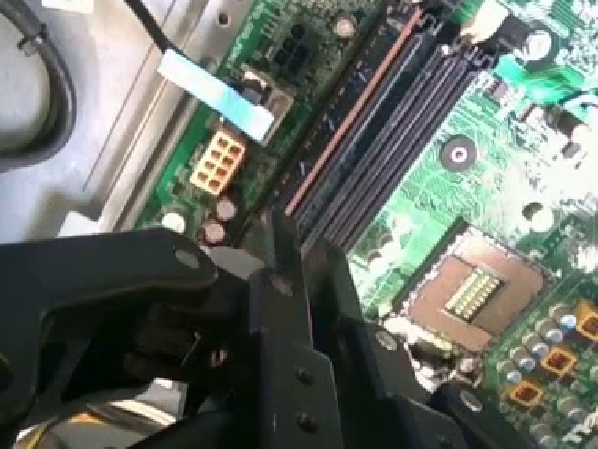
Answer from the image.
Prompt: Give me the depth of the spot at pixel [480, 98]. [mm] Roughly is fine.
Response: 201mm.

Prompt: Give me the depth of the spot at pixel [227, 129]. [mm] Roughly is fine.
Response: 191mm.

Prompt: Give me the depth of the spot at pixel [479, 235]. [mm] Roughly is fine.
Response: 218mm.

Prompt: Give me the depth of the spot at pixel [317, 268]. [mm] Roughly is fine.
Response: 143mm.

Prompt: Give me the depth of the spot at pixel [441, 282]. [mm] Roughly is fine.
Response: 225mm.

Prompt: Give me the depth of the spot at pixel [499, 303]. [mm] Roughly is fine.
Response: 230mm.

